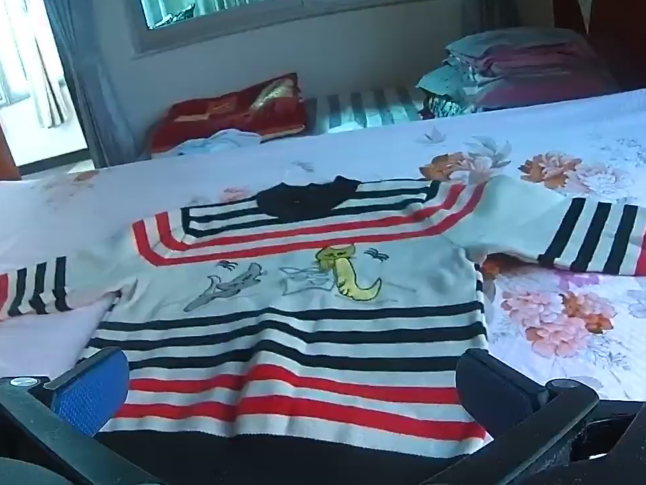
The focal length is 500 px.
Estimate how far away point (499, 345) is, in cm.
42.3
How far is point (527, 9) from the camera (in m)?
1.945
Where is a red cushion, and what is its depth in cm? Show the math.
Position in the image: (270, 109)
Endpoints: (151, 137), (301, 101)
Size in pixels = √((301 − 151)² + (137 − 101)²) = 154 px
True size ≈ 62.3 cm
Depth = focal length × true size ÷ size in pixels = 500 × 62.3 ÷ 154 = 202.3 cm
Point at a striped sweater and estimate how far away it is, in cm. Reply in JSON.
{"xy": [319, 311], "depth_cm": 52.0}
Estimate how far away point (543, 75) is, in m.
1.215
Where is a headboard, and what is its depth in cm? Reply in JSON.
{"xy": [633, 13], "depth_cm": 123.3}
